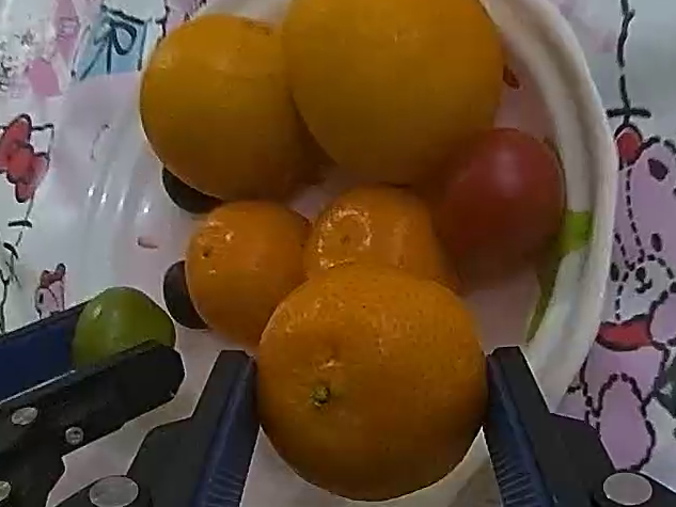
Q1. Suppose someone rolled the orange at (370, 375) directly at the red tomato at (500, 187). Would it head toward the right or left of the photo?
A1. right

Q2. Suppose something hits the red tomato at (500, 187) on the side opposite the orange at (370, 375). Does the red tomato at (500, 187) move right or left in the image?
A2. left

